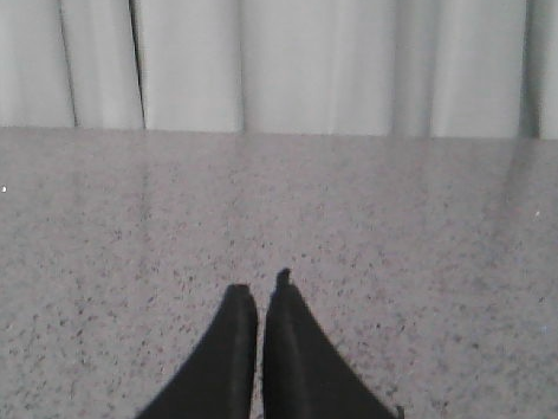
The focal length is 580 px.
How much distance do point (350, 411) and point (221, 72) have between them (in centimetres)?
54.6

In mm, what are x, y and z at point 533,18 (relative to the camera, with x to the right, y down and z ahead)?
(263, -197, 599)

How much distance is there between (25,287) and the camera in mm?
327

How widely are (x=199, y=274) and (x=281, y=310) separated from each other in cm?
24.8

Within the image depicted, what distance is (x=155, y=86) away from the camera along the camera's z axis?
59.2 centimetres

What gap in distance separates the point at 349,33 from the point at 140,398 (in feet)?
1.374

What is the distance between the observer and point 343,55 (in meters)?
0.572

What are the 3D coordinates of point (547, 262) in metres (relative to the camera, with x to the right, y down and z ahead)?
(0.166, 0.032, 0.371)

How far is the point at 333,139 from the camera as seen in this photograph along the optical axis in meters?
0.595

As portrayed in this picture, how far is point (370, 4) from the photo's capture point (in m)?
0.551

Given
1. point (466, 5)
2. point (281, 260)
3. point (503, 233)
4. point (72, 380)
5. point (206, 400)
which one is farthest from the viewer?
point (466, 5)

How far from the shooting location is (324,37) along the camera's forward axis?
1.915 feet

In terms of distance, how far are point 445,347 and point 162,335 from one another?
13.6cm

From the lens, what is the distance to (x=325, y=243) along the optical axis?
1.261ft

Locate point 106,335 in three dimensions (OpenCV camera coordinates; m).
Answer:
(-0.084, 0.061, 0.289)

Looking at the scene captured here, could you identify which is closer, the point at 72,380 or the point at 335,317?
the point at 72,380

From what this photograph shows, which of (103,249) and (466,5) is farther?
(466,5)

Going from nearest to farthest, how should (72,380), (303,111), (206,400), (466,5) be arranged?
1. (206,400)
2. (72,380)
3. (466,5)
4. (303,111)

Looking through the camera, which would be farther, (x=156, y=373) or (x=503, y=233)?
(x=503, y=233)

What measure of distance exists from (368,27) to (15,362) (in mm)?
434

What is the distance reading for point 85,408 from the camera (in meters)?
0.245

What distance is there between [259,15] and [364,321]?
0.395 meters

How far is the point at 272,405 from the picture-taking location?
10.0cm
